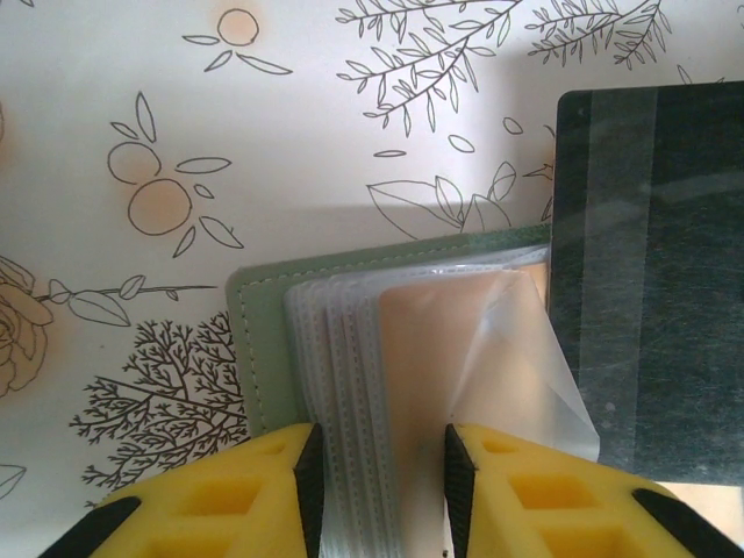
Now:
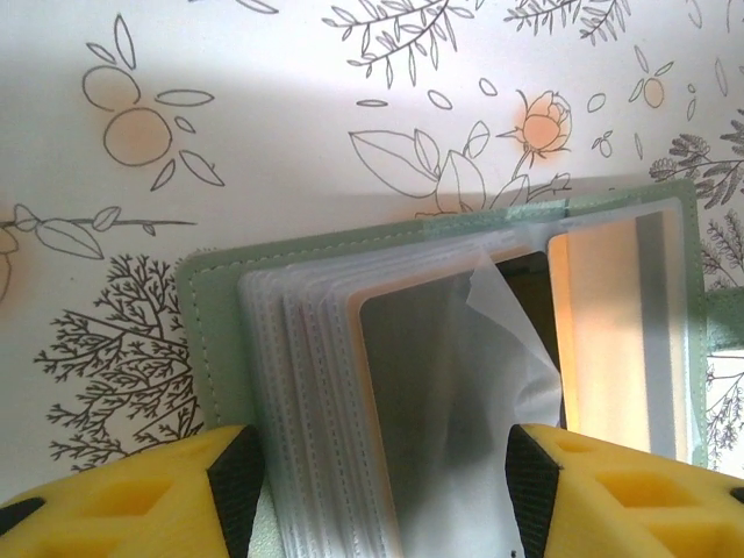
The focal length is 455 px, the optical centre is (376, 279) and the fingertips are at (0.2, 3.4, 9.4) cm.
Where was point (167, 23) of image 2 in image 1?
[184, 94]
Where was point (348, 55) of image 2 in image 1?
[364, 107]
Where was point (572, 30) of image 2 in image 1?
[605, 57]
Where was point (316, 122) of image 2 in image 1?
[333, 177]
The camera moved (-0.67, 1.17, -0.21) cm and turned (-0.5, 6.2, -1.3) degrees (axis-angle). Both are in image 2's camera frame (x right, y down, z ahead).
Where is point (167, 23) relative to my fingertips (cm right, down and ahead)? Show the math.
Match in image 1: (184, 94)
Lens distortion: small
With the camera's turn undone = (184, 94) rotated by (0.5, -6.2, 1.3) degrees = (127, 74)
Shift in y = 74 − 23 = 51 px
Pixels from centre = 74 − 279 = -205 px
Depth = (focal length × move down − pixels from centre × move ahead) / shift = (455 × 1.17 − (-205) × (-0.21)) / 51 = (532.35 − 43.05) / 51 = 489.3 / 51 = 9.6 cm
Right of the camera = (x − centre x) × depth / focal length = (167 − 376) × 9.6 / 455 = -4.4 cm
Down from the camera = (y − centre y) × depth / focal length = (23 − 279) × 9.6 / 455 = -5.4 cm
From the fingertips = (right, down, depth) − fingertips = (-4.4, -5.4, 9.6) − (0.2, 3.4, 9.4) = (-4.6, -8.8, 0.2) cm
Between the fingers? no
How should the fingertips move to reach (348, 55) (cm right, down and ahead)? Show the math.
Match in image 1: (364, 107)
Lens distortion: small
With the camera's turn undone = (364, 107) rotated by (0.5, -6.2, 1.3) degrees = (318, 100)
Shift in y = 100 − 55 = 45 px
Pixels from centre = 100 − 279 = -179 px
Depth = (focal length × move down − pixels from centre × move ahead) / shift = (455 × 1.17 − (-179) × (-0.21)) / 45 = (532.35 − 37.59) / 45 = 494.76 / 45 = 11.0 cm
Right of the camera = (x − centre x) × depth / focal length = (348 − 376) × 11.0 / 455 = -0.7 cm
Down from the camera = (y − centre y) × depth / focal length = (55 − 279) × 11.0 / 455 = -5.4 cm
From the fingertips = (right, down, depth) − fingertips = (-0.7, -5.4, 11.0) − (0.2, 3.4, 9.4) = (-0.9, -8.8, 1.6) cm
Between the fingers? no
